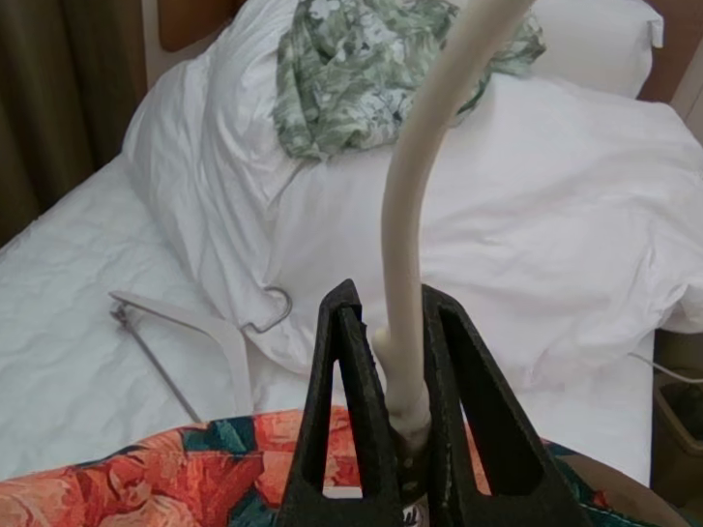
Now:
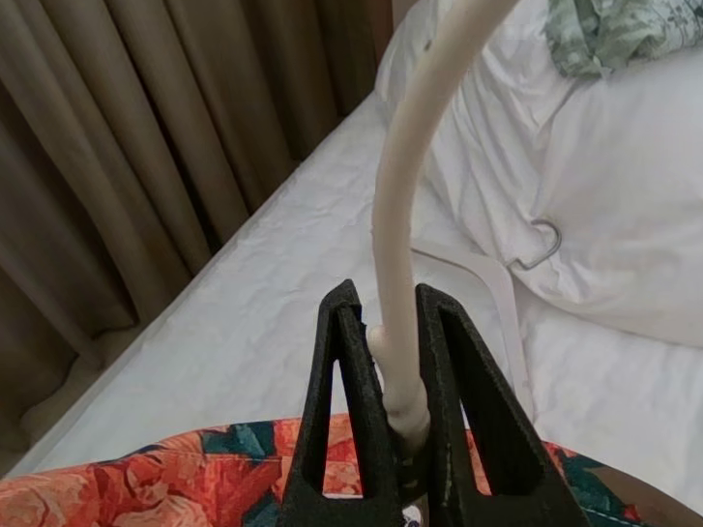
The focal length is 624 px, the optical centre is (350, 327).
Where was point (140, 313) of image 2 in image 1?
out of view
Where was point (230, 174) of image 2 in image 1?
out of view
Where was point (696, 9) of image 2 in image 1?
[394, 113]
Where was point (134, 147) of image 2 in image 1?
out of view
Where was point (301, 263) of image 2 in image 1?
[27, 322]
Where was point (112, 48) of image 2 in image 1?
out of view
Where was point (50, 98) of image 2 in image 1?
out of view
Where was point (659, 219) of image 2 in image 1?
[372, 290]
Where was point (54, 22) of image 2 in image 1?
out of view
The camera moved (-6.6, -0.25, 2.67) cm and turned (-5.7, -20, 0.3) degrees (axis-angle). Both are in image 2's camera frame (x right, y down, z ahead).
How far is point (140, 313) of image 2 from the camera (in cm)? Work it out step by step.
Match in image 1: out of view, so can't triangulate
Estimated depth ≈ 177.0 cm
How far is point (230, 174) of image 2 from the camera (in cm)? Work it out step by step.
Match in image 1: out of view, so can't triangulate
Estimated depth ≈ 177.4 cm
